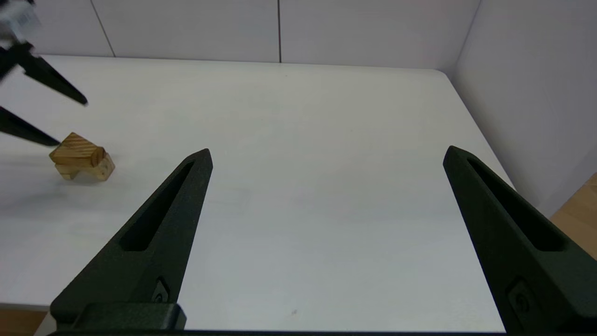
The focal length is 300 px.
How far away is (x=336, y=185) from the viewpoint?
43.3 cm

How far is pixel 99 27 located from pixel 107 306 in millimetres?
796

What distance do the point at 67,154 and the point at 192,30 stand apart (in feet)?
1.25

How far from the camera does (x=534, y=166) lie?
0.43m

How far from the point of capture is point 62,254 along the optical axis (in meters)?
0.34

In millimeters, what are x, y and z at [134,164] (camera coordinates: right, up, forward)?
(-252, 8, 458)

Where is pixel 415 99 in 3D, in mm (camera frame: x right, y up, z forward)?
(237, 144, 611)

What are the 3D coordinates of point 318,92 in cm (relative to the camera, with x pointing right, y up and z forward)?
(4.0, 16.1, 62.3)

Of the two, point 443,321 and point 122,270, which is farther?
point 443,321

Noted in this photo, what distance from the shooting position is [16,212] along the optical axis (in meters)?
0.39

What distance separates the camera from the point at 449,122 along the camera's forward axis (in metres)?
0.55

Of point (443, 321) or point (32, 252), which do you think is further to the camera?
point (32, 252)

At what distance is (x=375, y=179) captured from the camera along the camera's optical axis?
17.34 inches

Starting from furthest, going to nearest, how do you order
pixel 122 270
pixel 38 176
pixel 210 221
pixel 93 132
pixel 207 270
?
pixel 93 132, pixel 38 176, pixel 210 221, pixel 207 270, pixel 122 270

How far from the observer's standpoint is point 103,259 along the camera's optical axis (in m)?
0.07

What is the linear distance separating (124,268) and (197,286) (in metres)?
0.28

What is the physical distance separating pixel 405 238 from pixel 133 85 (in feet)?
2.01

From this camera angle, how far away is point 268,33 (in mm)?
644

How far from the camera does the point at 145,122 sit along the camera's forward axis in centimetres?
53.9

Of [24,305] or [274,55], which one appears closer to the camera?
[24,305]

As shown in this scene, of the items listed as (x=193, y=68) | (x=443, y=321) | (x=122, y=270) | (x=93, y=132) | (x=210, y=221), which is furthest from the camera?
(x=193, y=68)

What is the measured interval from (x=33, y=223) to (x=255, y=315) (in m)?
0.31

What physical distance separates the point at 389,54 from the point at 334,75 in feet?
0.42
